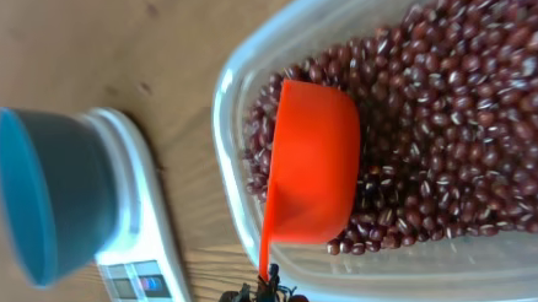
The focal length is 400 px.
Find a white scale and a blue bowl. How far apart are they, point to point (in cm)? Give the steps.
White scale: at (138, 262), depth: about 39.5 cm
Blue bowl: at (55, 183), depth: about 30.7 cm
Offset in the image plane: about 8.8 cm
Depth offset = 39.5 - 30.7 = 8.8 cm
Straight-line distance = sqrt(offset in the image plane^2 + depth offset^2) = sqrt(8.8^2 + 8.8^2) = 12.4 cm
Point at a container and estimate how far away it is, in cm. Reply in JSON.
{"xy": [511, 269], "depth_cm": 11.9}
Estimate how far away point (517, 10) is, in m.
0.128
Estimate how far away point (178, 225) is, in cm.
37.1
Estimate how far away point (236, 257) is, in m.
0.317
